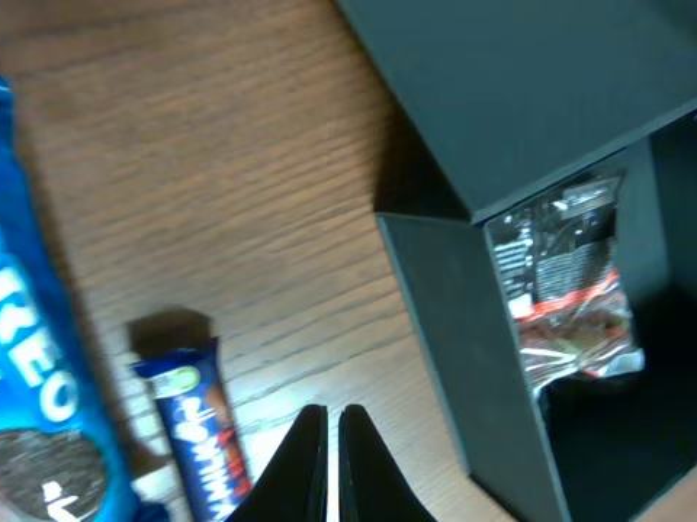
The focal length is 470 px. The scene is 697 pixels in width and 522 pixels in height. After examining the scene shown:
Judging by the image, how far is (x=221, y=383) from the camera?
0.215 metres

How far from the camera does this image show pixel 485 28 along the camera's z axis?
7.42 inches

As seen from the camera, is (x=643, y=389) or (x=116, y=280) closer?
(x=116, y=280)

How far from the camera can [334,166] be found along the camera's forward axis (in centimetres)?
22.9

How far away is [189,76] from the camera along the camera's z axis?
197 millimetres

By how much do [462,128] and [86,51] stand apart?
149 mm

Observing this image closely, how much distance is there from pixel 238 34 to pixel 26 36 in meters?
0.081

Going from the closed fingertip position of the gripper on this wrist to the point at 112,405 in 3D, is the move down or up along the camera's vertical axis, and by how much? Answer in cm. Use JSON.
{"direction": "down", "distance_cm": 3.1}

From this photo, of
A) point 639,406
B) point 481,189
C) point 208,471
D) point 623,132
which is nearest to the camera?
point 481,189

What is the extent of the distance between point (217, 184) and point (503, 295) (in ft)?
0.421

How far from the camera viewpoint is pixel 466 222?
0.170 meters

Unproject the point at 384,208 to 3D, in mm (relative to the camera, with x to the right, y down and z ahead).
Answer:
(18, -27, 239)

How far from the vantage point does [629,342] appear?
0.950 feet

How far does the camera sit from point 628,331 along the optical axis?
291 mm

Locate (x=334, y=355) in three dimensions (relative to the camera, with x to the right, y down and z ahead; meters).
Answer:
(-0.007, 0.049, 0.245)

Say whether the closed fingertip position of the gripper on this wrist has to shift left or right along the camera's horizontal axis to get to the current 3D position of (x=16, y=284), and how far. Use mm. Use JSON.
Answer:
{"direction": "left", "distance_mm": 105}

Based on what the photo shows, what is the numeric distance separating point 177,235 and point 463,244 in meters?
0.121

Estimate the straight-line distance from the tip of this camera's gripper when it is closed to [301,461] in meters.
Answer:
0.027

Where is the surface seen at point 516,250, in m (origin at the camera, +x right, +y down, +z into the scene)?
(0.092, -0.006, 0.264)

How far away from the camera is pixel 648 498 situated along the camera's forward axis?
0.242m

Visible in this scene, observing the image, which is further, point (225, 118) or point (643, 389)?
point (643, 389)

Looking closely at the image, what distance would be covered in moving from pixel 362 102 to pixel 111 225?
128mm

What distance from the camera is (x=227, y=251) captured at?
215 mm

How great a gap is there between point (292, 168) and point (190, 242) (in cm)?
5.8

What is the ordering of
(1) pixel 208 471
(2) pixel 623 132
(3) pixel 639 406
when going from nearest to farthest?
(2) pixel 623 132 → (1) pixel 208 471 → (3) pixel 639 406

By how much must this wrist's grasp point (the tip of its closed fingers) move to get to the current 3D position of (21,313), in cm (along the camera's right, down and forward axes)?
(-10.4, -1.6, 5.7)
